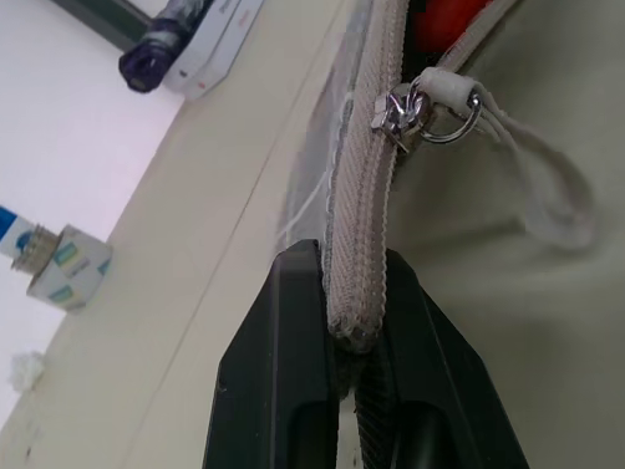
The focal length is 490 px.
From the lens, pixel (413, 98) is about 3.0 inches away.
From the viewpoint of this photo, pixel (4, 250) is 19.8 inches away.
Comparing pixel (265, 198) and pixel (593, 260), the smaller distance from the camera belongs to pixel (593, 260).
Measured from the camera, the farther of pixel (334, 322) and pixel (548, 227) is pixel (548, 227).
